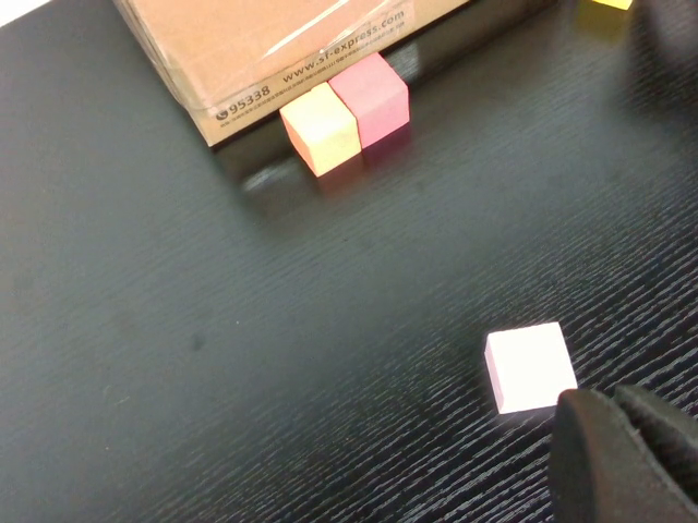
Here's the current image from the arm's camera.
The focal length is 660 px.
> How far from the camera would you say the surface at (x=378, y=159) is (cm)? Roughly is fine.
approx. 44 cm
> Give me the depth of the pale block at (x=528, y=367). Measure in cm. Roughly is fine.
approx. 34 cm
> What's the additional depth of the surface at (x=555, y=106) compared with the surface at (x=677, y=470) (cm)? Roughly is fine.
approx. 35 cm
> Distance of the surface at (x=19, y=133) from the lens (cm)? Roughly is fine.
approx. 49 cm
